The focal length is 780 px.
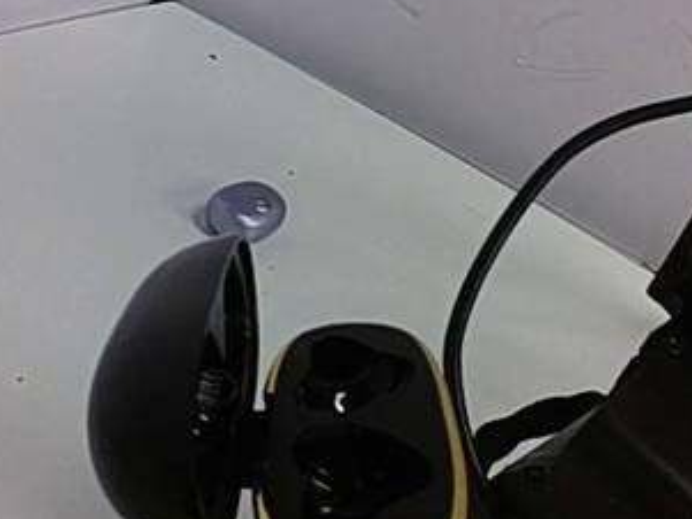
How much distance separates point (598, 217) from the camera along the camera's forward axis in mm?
828

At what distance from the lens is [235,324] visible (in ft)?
0.341

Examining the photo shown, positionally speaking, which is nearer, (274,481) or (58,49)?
(274,481)

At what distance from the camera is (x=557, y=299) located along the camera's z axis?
0.646 m

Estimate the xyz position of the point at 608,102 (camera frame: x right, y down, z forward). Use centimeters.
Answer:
(27.7, -16.4, 78.1)

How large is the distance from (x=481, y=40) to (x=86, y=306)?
542mm

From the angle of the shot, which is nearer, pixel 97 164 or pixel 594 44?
pixel 97 164

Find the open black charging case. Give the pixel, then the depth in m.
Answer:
[343,471], 0.092 m

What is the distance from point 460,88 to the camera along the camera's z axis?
843 mm

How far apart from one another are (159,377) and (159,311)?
10mm

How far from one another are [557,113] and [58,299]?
571mm

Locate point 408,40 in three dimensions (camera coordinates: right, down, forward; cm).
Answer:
(6.9, -24.5, 84.7)

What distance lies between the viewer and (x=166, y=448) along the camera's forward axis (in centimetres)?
8.7

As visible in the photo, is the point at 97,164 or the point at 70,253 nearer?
the point at 70,253

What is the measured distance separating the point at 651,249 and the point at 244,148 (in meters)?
0.458

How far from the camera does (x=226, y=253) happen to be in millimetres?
105

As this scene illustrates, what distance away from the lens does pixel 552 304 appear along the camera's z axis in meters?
0.640

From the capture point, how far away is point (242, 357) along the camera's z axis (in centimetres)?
10.4
